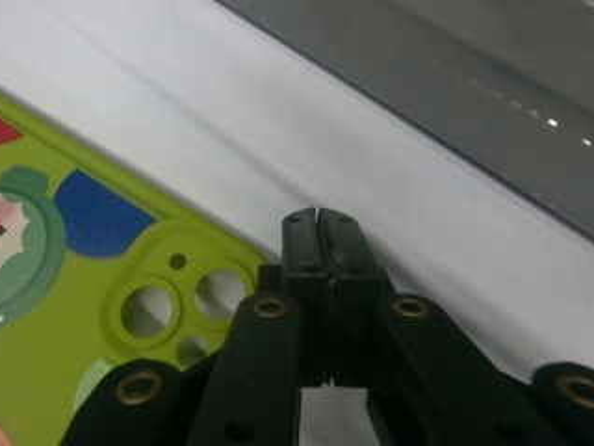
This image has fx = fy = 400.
When you look at this picture and think about how far things are from the camera, which would you say is nearer, the spot located at [533, 112] or the spot at [498, 314]?
=> spot at [498, 314]
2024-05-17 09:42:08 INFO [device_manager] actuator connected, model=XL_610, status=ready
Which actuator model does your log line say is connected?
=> XL_610
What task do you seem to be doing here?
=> Possibly picking up a phone case
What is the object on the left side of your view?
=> A green phone case
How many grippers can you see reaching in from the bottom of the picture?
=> There is one gripper.
